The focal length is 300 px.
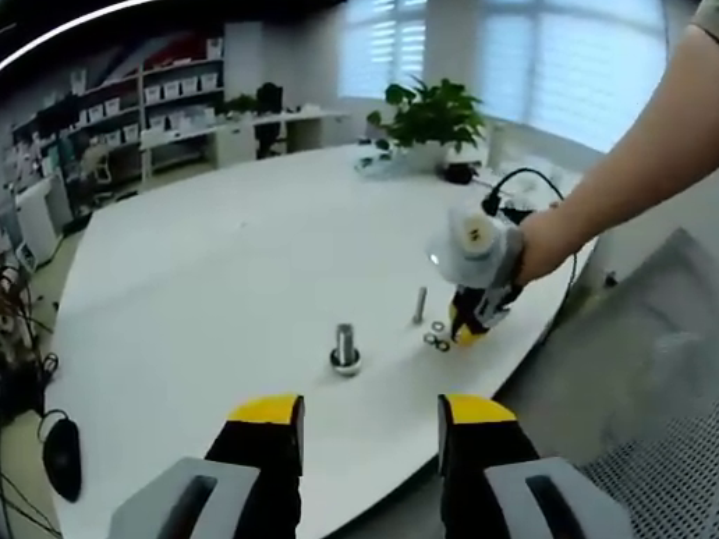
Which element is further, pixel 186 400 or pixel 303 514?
pixel 186 400

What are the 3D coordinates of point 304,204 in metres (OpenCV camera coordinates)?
(-0.144, -0.170, 0.750)

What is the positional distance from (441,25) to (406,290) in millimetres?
3193

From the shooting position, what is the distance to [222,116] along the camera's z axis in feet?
9.277

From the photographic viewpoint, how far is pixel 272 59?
4.170 meters

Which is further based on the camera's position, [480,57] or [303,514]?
[480,57]

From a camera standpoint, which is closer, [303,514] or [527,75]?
[303,514]

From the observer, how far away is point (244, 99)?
2.783 meters

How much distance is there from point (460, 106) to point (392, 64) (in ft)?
9.194

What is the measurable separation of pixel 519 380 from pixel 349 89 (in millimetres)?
4283

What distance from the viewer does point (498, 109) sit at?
2166 mm

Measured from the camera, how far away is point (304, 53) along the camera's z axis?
13.462 ft

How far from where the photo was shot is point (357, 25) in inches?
120.98

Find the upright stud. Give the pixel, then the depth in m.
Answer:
(346, 344), 0.312 m

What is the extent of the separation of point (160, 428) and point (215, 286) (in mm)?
266

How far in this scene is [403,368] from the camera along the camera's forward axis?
13.46 inches

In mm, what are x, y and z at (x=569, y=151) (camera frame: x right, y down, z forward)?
(1676, -949, 1788)

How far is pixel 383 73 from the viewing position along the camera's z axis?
307.1 cm
